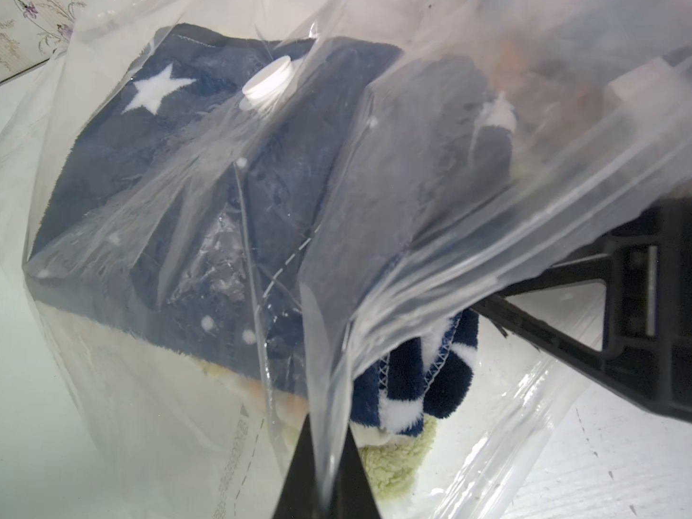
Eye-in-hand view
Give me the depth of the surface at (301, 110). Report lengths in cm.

About 20.2 centimetres.

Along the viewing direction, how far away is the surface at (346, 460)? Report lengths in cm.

About 7.5 centimetres from the camera.

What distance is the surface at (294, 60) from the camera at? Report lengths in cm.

The surface at (294, 60) sits about 24.9 centimetres away.

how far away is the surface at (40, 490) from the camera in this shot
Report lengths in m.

0.269 metres from the camera.

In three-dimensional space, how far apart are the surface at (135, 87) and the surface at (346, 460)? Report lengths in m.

It comes to 0.315 metres.

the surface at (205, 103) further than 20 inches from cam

No

